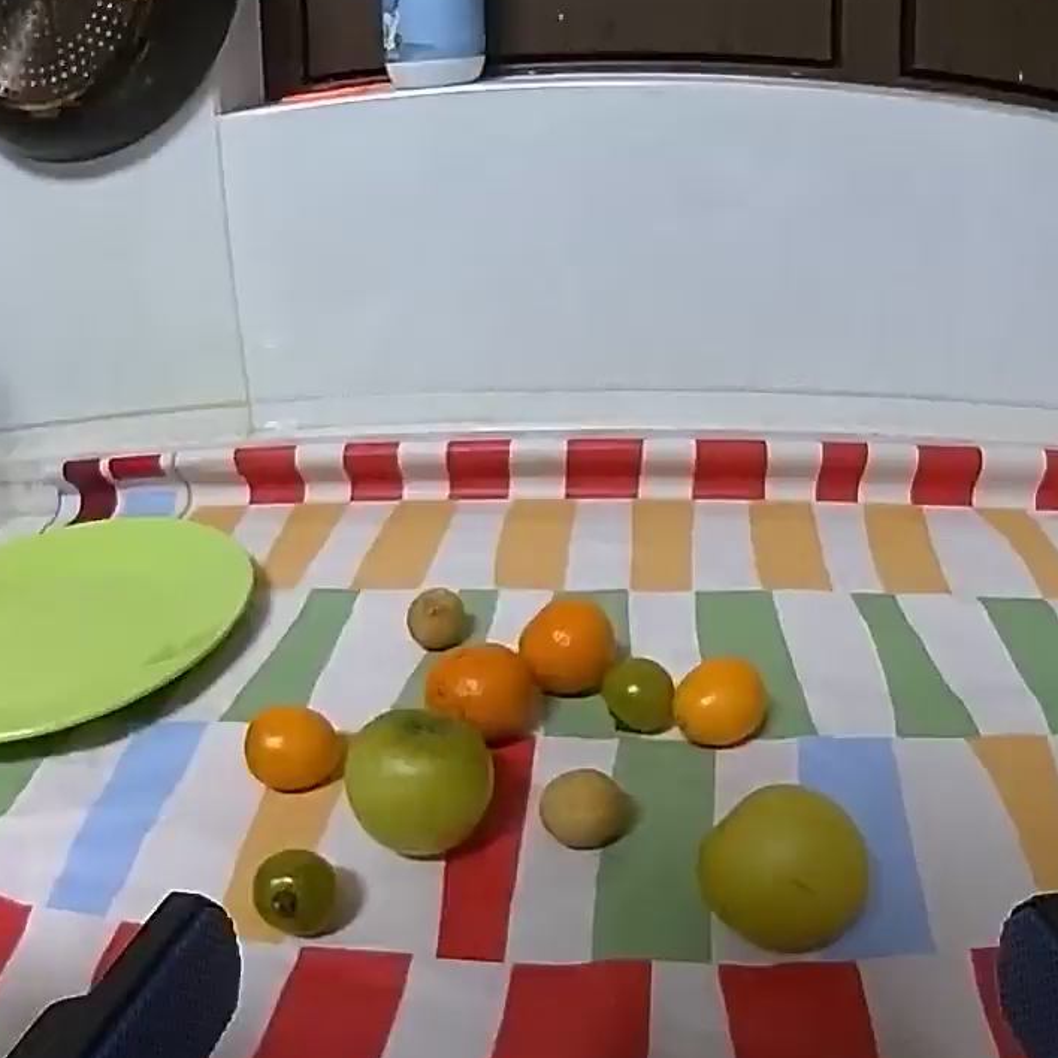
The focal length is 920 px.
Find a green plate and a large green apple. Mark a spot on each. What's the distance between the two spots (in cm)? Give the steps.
Green plate: at (53, 631), depth ≈ 41.4 cm
Large green apple: at (419, 773), depth ≈ 28.2 cm
Gap in the image plane ≈ 23.5 cm
Depth gap = 41.4 - 28.2 = 13.2 cm
Straight-line distance = sqrt(gap in the image plane^2 + depth gap^2) = sqrt(23.5^2 + 13.2^2) = 27.0 cm
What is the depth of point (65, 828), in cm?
30.0
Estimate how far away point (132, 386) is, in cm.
53.4
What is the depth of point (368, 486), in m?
0.547
